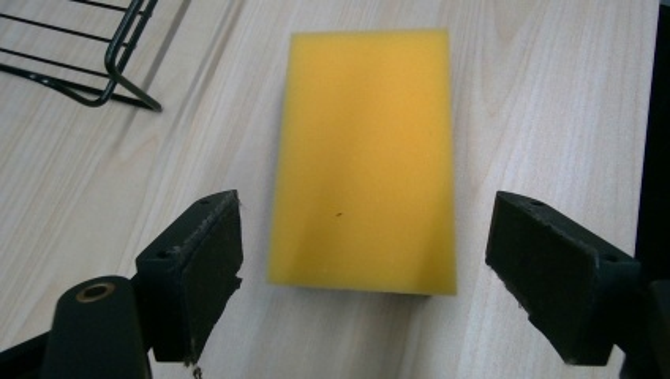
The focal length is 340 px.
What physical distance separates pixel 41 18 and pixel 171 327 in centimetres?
25.7

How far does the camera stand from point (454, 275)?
0.120 meters

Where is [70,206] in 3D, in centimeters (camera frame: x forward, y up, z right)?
(18.2, -0.9, -14.2)

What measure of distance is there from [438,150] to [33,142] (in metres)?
0.222

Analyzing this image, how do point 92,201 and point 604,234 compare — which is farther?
point 92,201

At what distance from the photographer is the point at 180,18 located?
207 millimetres

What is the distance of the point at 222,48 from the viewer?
0.649 ft

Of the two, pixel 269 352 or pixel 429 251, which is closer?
pixel 429 251

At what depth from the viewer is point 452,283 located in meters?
0.120

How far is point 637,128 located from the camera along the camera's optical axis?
0.526 ft

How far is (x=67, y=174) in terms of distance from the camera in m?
0.187

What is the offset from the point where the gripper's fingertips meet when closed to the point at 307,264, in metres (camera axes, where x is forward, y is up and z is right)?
(0.013, -0.020, -0.020)

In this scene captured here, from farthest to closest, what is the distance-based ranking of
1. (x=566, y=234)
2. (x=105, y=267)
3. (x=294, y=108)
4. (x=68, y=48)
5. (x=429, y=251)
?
(x=68, y=48)
(x=105, y=267)
(x=294, y=108)
(x=429, y=251)
(x=566, y=234)

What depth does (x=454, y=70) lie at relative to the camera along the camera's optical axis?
0.586ft

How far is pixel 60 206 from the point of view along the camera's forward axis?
0.183 metres

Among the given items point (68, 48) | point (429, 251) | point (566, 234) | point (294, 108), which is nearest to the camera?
point (566, 234)

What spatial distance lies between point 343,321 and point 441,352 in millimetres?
43

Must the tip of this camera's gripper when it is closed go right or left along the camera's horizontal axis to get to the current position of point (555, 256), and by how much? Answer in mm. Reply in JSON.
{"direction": "right", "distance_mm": 38}

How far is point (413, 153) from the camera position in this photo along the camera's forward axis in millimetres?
133

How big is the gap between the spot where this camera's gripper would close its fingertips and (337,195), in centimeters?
2.1

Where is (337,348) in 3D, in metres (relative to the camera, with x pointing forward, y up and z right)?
(0.150, -0.069, 0.001)

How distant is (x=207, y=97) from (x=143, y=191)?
62 mm

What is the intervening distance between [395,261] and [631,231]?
0.365 feet

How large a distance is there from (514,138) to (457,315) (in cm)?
8.8

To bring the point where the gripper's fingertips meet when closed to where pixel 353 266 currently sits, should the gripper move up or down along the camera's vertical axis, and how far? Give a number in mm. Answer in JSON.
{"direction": "down", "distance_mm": 20}

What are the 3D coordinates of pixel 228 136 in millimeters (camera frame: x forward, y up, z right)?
(183, 28, -57)
